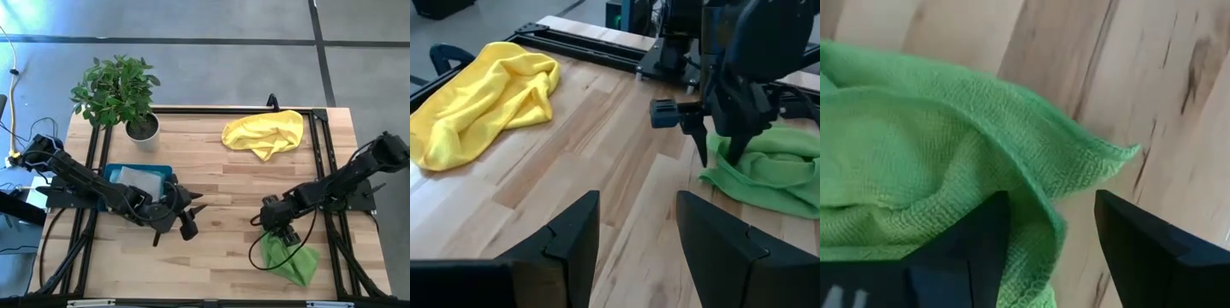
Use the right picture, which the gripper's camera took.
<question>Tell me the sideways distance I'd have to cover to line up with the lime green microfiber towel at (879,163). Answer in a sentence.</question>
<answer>The off-center distance of the lime green microfiber towel at (879,163) from the gripper centerline is 7.0 cm left.</answer>
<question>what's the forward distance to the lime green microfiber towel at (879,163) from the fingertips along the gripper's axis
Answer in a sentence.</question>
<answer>The axial distance from the jaws to the lime green microfiber towel at (879,163) is 0.7 cm.</answer>
